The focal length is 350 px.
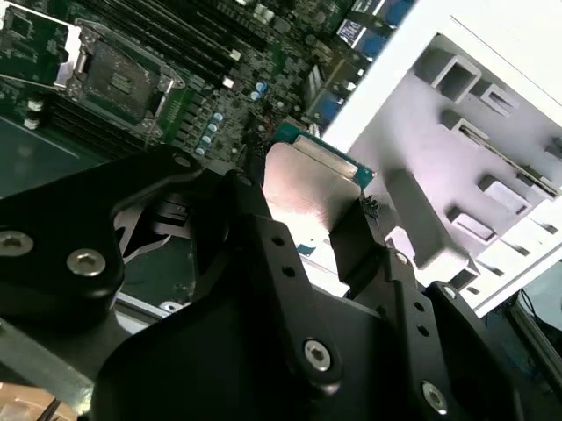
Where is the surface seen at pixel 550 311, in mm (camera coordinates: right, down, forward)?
(1127, 429, 1433)

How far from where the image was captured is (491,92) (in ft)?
1.02

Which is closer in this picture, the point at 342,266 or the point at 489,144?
the point at 342,266

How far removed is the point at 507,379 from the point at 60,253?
0.10 meters

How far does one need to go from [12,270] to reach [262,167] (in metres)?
0.08

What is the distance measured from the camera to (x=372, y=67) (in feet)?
0.55

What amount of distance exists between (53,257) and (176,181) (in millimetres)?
43

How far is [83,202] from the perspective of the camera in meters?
0.07

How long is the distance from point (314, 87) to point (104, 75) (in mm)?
202

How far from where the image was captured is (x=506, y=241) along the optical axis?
42.4 cm

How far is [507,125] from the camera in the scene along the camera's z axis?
341 mm

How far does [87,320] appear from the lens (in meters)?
0.06

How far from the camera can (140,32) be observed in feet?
0.98

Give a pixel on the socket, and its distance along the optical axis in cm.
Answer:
(122,79), 31.9 cm

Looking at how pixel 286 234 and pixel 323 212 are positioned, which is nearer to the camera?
pixel 286 234

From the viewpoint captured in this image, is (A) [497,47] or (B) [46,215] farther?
(A) [497,47]

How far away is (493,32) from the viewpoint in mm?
305

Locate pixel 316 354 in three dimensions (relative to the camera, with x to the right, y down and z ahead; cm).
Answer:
(0.7, 2.7, 6.4)
